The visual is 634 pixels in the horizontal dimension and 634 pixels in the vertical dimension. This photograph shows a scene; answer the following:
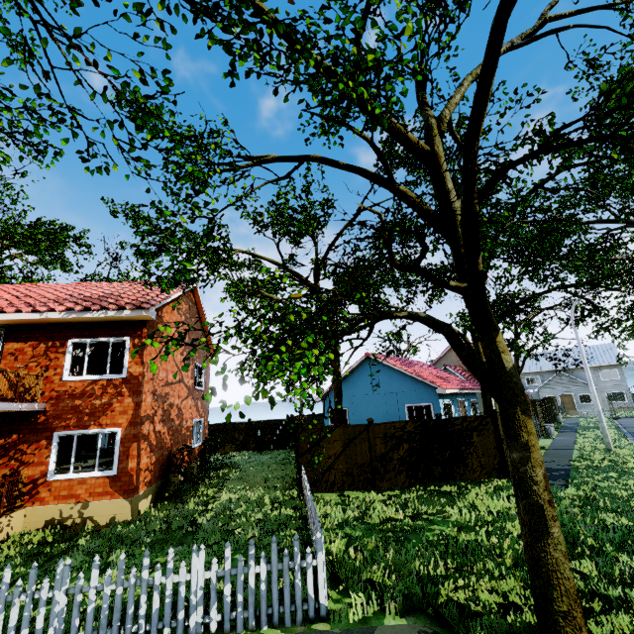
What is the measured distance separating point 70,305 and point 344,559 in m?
11.7

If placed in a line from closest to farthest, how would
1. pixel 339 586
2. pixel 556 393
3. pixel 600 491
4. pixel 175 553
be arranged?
1. pixel 339 586
2. pixel 175 553
3. pixel 600 491
4. pixel 556 393

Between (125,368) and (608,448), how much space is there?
2402 centimetres

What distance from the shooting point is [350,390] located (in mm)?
26031

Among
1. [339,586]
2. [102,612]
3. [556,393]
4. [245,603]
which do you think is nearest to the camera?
[102,612]

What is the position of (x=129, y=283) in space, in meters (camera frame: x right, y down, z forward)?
(-9.30, -1.64, 15.70)

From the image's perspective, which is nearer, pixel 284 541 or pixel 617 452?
pixel 284 541

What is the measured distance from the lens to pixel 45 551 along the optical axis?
797cm

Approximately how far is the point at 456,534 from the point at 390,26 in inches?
387

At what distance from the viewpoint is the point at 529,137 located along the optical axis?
763cm

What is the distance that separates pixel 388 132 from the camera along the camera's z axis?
21.8ft

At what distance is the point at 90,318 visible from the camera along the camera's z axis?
423 inches

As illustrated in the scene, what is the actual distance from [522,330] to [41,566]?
15981 millimetres

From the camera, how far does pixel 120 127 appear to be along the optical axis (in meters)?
5.23

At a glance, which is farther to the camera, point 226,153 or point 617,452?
point 617,452

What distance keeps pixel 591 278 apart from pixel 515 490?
14015 mm

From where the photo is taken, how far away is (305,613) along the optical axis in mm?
5223

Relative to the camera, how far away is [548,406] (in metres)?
30.8

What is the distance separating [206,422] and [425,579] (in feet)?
53.1

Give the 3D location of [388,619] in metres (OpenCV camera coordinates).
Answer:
(1.15, 4.84, 5.07)

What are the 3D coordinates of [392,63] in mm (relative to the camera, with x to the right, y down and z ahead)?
(986, -3294, 4125)

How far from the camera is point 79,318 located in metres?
10.7

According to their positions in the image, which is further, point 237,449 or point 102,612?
point 237,449
